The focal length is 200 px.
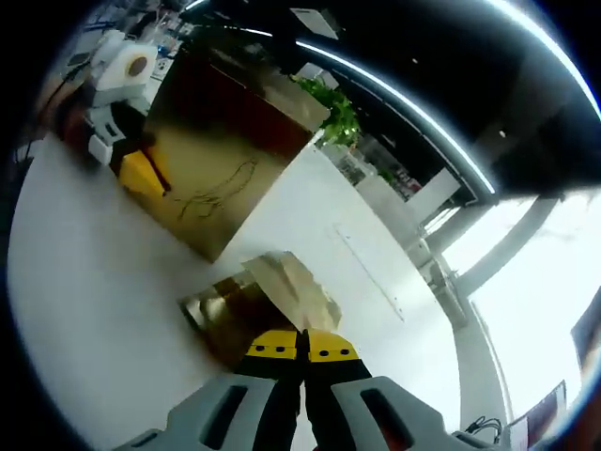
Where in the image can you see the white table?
[84,301]

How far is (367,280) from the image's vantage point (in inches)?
16.08

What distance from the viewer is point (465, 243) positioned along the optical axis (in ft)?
8.871

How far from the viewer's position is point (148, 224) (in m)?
0.145

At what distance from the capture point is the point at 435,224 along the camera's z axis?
4.851m

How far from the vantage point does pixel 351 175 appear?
346.7 centimetres

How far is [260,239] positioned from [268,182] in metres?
0.137

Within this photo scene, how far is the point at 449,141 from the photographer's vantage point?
3.016m

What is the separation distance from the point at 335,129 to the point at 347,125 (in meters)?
0.058

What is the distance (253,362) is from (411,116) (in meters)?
5.249

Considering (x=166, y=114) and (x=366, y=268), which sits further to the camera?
(x=366, y=268)

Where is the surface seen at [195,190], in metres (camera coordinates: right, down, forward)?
(-0.089, -0.033, 0.135)

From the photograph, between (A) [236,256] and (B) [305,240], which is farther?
(B) [305,240]

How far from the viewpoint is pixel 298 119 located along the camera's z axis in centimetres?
11.0

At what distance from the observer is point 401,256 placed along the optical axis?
821 millimetres

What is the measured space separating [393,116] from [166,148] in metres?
5.882

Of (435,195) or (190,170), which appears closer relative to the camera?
(190,170)

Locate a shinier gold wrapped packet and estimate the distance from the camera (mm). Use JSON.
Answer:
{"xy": [221, 319], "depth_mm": 143}

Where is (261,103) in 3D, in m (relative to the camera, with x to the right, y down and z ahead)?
(-0.029, -0.078, 0.100)
